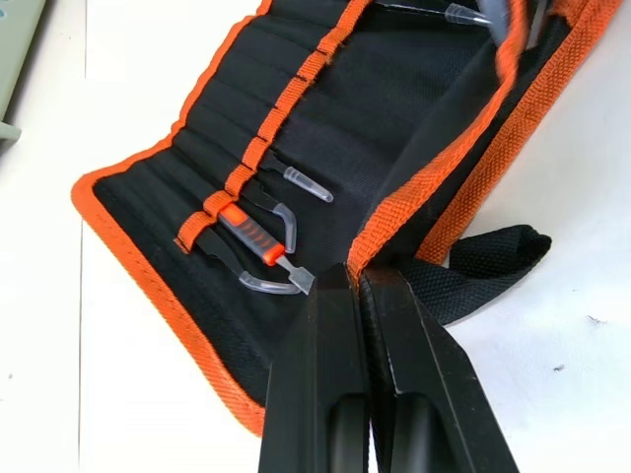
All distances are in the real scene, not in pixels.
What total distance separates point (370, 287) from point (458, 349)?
0.021m

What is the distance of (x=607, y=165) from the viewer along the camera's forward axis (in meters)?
0.118

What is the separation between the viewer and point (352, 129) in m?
0.146

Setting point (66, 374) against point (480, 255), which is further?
point (66, 374)

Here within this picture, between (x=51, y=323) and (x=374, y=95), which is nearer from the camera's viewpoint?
(x=374, y=95)

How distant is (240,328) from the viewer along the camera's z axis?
0.434 feet

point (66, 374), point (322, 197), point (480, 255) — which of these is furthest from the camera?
point (66, 374)

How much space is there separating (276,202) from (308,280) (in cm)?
3.3

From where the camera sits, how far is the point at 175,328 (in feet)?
0.454

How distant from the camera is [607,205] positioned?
4.51 inches

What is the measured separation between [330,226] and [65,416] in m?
0.162

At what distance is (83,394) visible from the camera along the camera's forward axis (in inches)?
7.21

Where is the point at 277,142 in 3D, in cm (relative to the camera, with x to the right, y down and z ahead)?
(-1.6, -3.8, 15.9)

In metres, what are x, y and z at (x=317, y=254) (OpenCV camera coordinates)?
(0.001, 0.007, 0.135)

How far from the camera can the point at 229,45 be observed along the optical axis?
0.191 metres

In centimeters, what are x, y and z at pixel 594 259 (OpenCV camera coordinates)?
(8.1, 0.7, 11.2)

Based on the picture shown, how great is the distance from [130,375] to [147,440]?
0.030 meters

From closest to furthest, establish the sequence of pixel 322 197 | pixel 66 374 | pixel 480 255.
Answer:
pixel 480 255 → pixel 322 197 → pixel 66 374

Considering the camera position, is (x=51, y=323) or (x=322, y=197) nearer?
(x=322, y=197)

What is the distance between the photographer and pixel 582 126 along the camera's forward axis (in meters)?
0.125

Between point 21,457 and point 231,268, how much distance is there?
0.156 m

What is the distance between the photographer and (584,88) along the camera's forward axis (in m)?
0.128

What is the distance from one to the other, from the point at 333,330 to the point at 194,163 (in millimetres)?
133
